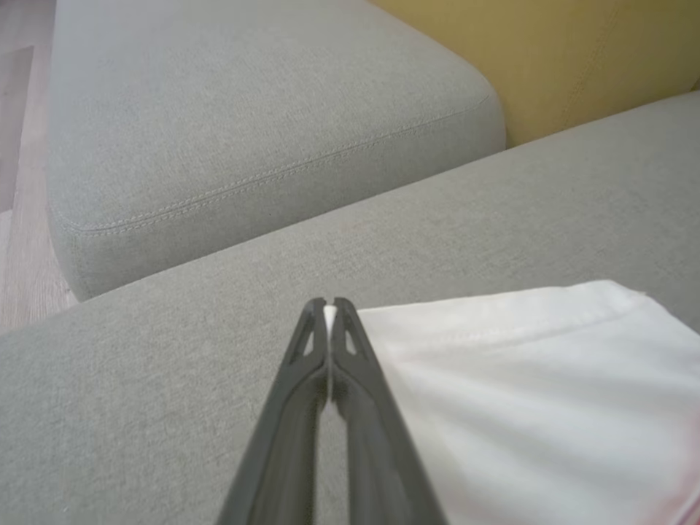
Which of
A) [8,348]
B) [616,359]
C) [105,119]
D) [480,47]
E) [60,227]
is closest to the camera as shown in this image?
[616,359]

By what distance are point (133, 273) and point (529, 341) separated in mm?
333

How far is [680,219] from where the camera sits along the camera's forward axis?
0.802 feet

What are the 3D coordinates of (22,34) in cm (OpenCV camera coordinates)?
(-155.8, -109.7, 156.8)

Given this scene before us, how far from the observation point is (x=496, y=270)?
0.717 ft

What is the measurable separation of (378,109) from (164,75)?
259mm

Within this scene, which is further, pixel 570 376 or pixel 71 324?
pixel 71 324

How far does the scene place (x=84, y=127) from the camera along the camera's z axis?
37.6 cm

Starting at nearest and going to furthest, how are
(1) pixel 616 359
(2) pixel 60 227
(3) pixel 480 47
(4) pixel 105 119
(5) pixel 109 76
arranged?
(1) pixel 616 359, (2) pixel 60 227, (4) pixel 105 119, (5) pixel 109 76, (3) pixel 480 47

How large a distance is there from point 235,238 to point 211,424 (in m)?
0.220

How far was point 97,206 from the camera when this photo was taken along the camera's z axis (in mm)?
318

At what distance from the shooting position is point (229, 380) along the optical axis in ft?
0.583

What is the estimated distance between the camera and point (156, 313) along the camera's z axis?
21.6cm

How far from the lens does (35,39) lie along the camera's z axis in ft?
4.944

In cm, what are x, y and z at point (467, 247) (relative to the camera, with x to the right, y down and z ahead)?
(7.5, -0.9, 23.4)

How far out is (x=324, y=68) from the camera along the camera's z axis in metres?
0.424

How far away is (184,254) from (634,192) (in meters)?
0.374

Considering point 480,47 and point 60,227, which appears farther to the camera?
point 480,47

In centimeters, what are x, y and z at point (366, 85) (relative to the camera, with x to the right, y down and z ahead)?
(1.8, -20.1, 41.3)

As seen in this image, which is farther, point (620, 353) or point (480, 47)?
point (480, 47)

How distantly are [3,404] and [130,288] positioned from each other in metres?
0.096

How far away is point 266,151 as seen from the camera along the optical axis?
14.08 inches

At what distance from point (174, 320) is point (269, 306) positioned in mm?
59
